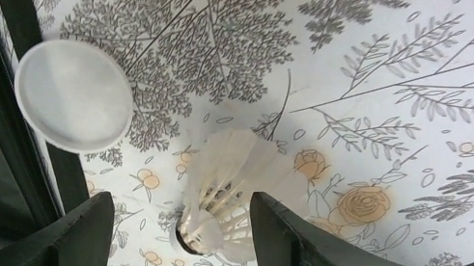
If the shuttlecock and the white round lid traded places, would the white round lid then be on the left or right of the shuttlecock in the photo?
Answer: right
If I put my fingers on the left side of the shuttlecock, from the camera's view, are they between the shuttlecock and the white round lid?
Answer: yes
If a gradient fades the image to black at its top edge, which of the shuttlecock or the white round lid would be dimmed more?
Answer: the white round lid
